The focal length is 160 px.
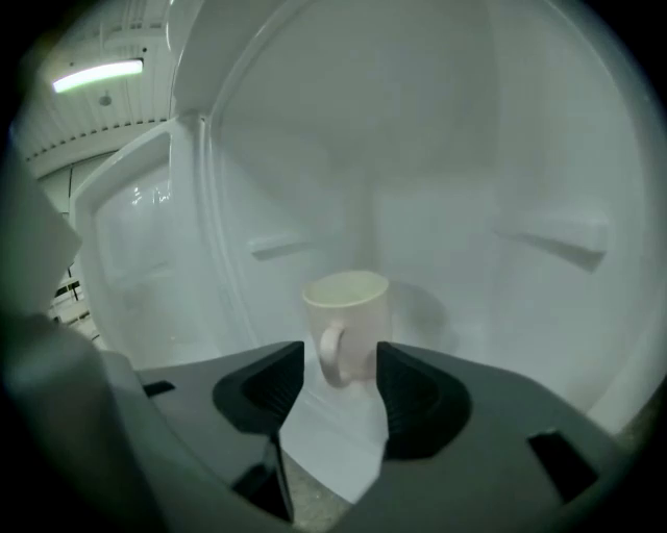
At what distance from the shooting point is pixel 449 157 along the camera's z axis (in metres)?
0.125

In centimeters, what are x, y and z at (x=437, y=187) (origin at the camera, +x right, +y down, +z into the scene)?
(10.8, -8.5, 14.5)

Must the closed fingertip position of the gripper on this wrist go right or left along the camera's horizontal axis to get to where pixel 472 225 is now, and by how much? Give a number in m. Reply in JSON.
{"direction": "right", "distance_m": 0.148}

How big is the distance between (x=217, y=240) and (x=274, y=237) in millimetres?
57

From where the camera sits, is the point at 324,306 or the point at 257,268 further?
the point at 257,268

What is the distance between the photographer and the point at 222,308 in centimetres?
14.0

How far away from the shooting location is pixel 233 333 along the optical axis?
0.146 metres

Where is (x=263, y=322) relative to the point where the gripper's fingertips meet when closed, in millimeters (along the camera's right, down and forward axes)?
(-73, 8, 48)

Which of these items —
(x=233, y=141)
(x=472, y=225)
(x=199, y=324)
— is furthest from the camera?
(x=199, y=324)

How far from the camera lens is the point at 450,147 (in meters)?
0.120

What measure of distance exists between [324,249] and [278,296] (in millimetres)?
80

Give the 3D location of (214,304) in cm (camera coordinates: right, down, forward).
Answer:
(-12.9, 4.1, 13.8)

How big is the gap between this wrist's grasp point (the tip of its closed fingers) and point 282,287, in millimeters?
86

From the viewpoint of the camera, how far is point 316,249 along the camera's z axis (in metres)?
0.194

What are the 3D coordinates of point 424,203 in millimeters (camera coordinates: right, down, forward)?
(98, -70, 158)

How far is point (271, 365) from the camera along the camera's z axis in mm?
63

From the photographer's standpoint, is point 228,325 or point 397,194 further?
point 397,194

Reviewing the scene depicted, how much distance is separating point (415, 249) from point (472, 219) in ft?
0.239

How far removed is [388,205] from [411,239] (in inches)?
2.00

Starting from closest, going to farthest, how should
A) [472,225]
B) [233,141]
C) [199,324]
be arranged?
1. [233,141]
2. [472,225]
3. [199,324]

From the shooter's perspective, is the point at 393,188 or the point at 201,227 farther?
the point at 393,188

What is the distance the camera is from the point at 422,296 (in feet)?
0.617

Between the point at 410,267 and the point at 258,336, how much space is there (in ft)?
0.642

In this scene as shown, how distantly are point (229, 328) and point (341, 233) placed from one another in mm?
177

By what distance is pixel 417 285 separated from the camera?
0.189 meters

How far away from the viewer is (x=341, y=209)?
20.5 centimetres

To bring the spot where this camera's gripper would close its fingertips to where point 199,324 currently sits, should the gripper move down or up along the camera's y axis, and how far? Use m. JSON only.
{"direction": "down", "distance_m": 0.025}
